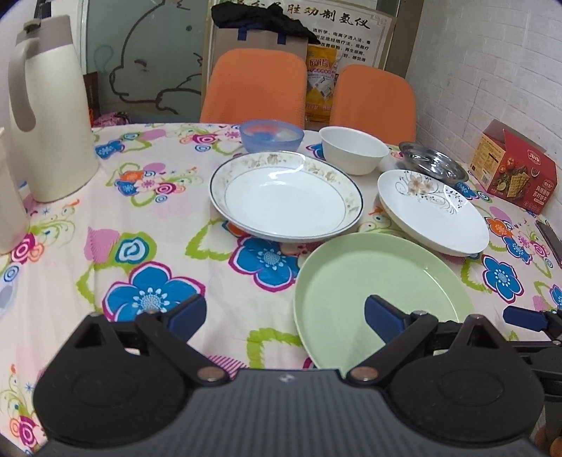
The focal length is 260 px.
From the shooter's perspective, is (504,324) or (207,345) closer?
(207,345)

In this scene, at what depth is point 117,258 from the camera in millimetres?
216

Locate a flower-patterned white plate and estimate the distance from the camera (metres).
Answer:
(434, 211), 0.360 metres

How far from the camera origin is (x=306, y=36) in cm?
93.1

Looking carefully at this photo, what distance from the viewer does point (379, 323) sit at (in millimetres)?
125

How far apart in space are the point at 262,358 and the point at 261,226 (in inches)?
5.52

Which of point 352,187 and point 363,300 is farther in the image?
point 352,187

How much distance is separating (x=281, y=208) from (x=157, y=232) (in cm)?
14.2

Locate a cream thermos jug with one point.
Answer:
(49,113)

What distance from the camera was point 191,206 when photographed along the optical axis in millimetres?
290

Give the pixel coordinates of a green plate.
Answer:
[381,292]

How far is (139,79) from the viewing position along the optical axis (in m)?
1.151

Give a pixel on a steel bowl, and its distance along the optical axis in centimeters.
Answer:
(434,163), 44.9 centimeters

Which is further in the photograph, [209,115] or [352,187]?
[209,115]

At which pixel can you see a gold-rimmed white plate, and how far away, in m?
(286, 200), 0.316 m

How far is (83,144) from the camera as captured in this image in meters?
0.272

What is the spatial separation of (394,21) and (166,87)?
1.325m

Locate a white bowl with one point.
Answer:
[353, 149]

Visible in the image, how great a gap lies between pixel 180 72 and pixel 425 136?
1342 mm

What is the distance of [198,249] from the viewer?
0.245m

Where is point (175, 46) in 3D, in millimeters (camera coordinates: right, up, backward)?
(-629, 1024, -1062)

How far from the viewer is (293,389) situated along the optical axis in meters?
0.054

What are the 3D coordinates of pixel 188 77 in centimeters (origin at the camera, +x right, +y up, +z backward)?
(-57.2, 87.7, -120.2)
